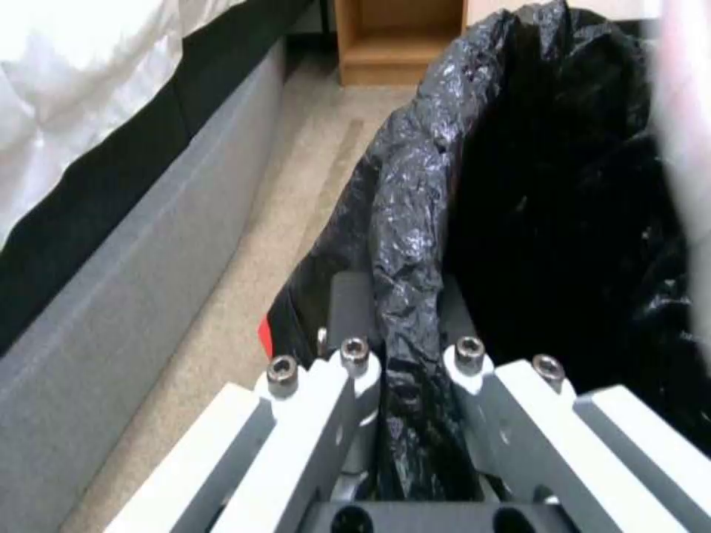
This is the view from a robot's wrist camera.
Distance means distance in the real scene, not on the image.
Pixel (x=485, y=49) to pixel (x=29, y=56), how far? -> Around 0.380 m.
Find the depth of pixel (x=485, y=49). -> Around 0.135 m.
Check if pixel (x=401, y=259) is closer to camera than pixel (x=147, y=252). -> Yep.
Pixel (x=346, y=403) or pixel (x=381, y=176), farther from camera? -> Pixel (x=381, y=176).
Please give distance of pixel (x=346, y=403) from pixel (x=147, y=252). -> Around 0.494 m.
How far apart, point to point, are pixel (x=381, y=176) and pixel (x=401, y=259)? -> Around 0.027 m.
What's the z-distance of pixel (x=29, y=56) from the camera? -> Around 0.308 m.
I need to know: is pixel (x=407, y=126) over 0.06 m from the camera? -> Yep.
